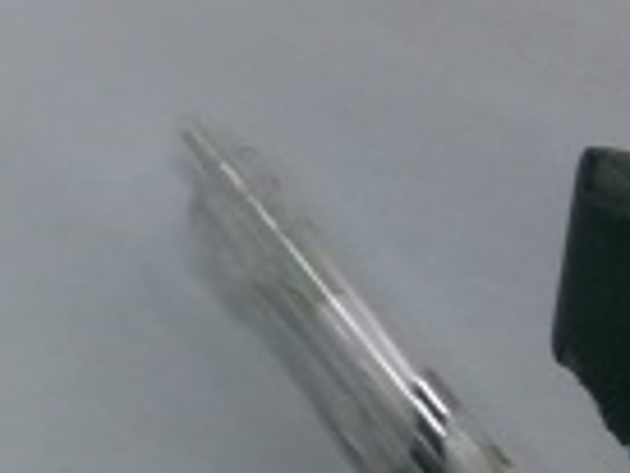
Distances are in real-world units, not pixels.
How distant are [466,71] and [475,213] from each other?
0.089ft

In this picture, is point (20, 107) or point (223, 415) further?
point (20, 107)

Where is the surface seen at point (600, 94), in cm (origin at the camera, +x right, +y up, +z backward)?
(4.5, 2.4, -17.5)

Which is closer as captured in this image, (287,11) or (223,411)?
(223,411)

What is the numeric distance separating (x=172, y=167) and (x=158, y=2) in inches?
1.39

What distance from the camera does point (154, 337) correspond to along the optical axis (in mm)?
148

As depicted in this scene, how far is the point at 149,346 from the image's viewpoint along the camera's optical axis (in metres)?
0.15

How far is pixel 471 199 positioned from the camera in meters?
0.16

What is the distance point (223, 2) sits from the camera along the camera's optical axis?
17.8 cm

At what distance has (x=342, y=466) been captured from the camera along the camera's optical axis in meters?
0.14

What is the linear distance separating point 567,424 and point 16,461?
0.07m

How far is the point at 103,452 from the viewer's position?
0.14 metres

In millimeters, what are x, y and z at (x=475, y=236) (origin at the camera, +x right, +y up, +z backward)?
(23, 0, -160)

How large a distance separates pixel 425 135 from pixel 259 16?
36 millimetres

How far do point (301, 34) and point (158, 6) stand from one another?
0.03 metres

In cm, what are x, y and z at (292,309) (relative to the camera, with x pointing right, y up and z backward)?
(-0.4, -1.1, -15.2)

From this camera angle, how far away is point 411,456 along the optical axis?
144mm

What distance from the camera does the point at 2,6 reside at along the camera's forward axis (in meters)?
0.17

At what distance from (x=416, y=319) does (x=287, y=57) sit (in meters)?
0.05

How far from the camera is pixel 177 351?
5.79 inches

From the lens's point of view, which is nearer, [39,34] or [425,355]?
[425,355]
